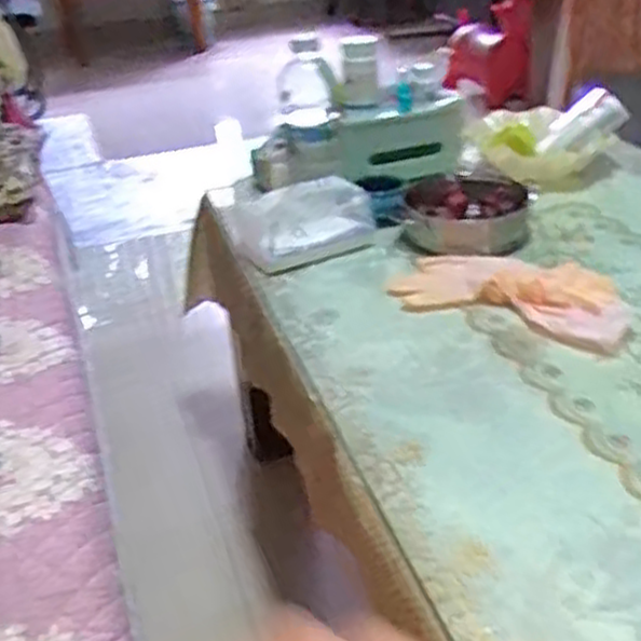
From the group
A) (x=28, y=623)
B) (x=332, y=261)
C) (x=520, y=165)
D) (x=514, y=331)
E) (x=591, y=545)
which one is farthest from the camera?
(x=520, y=165)

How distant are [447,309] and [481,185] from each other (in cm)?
28.0

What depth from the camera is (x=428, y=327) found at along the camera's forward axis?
2.983ft

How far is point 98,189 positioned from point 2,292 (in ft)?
5.293

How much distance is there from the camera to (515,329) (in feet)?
2.897

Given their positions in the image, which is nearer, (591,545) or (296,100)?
(591,545)

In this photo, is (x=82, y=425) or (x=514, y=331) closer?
(x=514, y=331)

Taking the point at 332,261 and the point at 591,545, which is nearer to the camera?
the point at 591,545

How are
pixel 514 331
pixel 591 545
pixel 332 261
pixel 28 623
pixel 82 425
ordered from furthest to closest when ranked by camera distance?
pixel 332 261 > pixel 82 425 > pixel 514 331 > pixel 28 623 > pixel 591 545

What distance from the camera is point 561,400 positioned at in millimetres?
770

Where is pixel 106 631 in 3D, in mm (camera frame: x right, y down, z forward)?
(-188, 273, 731)

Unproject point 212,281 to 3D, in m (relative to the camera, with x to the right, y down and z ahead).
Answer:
(-0.178, -0.065, 1.370)

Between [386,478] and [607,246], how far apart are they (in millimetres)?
562

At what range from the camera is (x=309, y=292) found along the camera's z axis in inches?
39.84

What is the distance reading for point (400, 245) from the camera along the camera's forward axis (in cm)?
110.2

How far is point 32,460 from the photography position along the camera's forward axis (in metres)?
0.874

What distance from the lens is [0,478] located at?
84.9 cm

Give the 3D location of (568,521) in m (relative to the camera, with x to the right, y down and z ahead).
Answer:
(0.190, 0.154, 0.631)

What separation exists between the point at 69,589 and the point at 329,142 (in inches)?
28.75

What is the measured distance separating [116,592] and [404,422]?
0.311 m

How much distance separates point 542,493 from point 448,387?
0.164 m

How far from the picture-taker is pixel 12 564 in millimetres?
757

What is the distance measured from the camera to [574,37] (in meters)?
2.706
